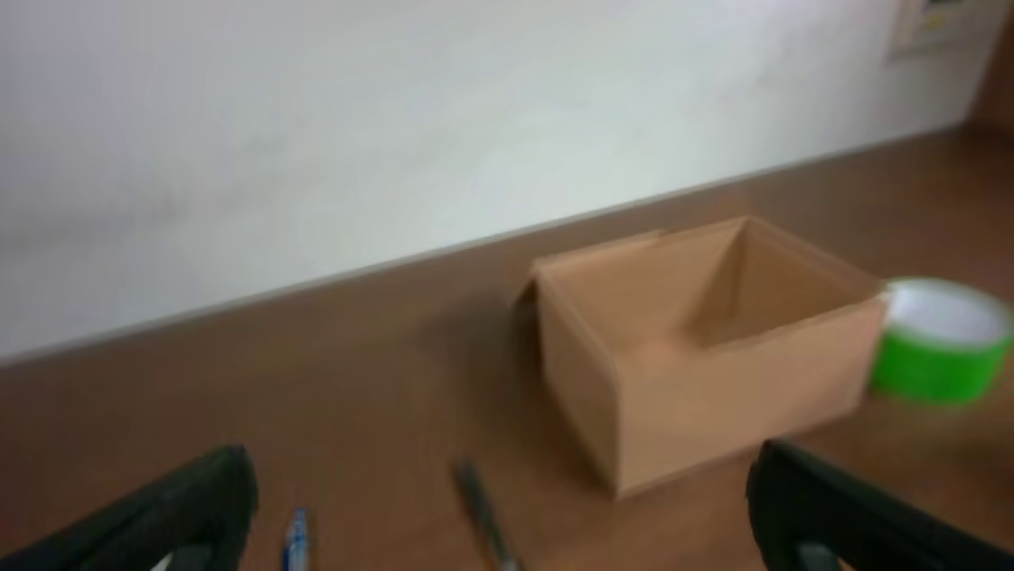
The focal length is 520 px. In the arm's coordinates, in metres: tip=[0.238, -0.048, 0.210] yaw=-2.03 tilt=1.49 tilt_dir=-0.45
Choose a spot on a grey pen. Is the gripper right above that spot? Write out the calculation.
Grey pen: at (477, 502)
Where the gripper would land: below the picture
Offset right in the picture ~ -0.043 m
Offset up in the picture ~ 0.156 m
Picture right, in the arm's axes = (cos(yaw), sin(yaw)) = (cos(-2.03), sin(-2.03)) = (-0.443, -0.896)
Picture up, in the arm's axes = (-sin(yaw), cos(yaw)) = (0.896, -0.443)
Move = offset right * picture right + offset up * picture up = -0.043 * (-0.443, -0.896) + 0.156 * (0.896, -0.443) = (0.159, -0.031) m
New position = tip + move = (0.238, -0.048) + (0.159, -0.031) = (0.397, -0.079) m
Length of the move = sqrt(0.159**2 + (-0.031)**2) = 0.162 m
Lined up (within 0.02 m)? 0.162 >= 0.02, so no
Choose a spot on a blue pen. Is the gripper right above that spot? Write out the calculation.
Blue pen: at (297, 538)
Where the gripper would land: below the picture
Offset right in the picture ~ -0.160 m
Offset up in the picture ~ 0.135 m
Picture right, in the arm's axes = (cos(yaw), sin(yaw)) = (cos(-2.03), sin(-2.03)) = (-0.443, -0.896)
Picture up, in the arm's axes = (-sin(yaw), cos(yaw)) = (0.896, -0.443)
Move = offset right * picture right + offset up * picture up = -0.160 * (-0.443, -0.896) + 0.135 * (0.896, -0.443) = (0.192, 0.084) m
New position = tip + move = (0.238, -0.048) + (0.192, 0.084) = (0.430, 0.036) m
Length of the move = sqrt(0.192**2 + 0.084**2) = 0.210 m
Lined up (within 0.02 m)? 0.210 >= 0.02, so no
